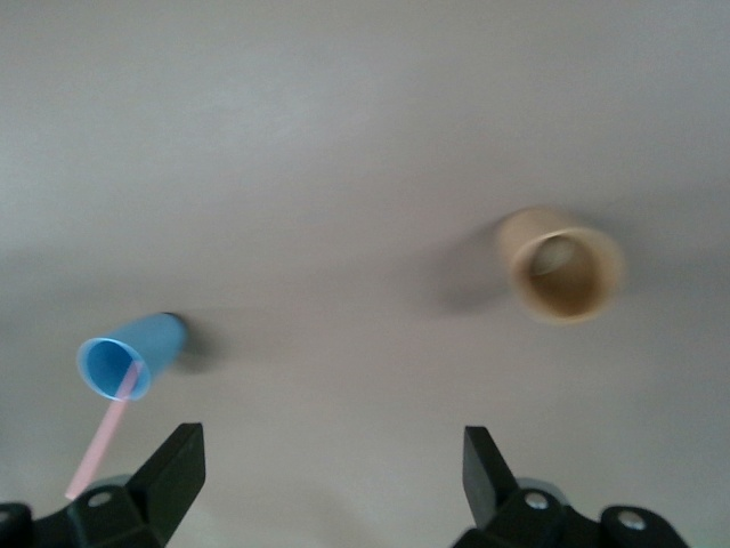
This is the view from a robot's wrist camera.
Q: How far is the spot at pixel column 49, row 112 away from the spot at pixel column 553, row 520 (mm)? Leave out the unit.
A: 643
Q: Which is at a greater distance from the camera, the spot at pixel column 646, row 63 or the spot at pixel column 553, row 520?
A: spot at pixel column 646, row 63
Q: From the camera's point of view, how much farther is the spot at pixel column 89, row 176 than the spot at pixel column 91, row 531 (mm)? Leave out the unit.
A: 441
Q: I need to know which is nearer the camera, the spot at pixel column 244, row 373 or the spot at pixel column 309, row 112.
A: spot at pixel column 309, row 112
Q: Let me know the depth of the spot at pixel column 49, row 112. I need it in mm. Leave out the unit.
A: 518
